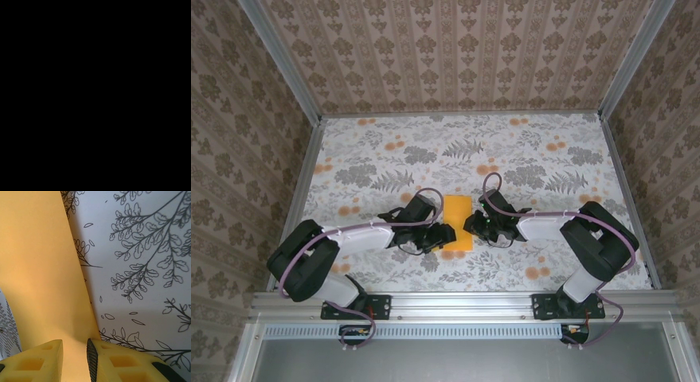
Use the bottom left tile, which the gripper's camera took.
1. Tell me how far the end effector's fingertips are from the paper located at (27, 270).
around 5.9 centimetres
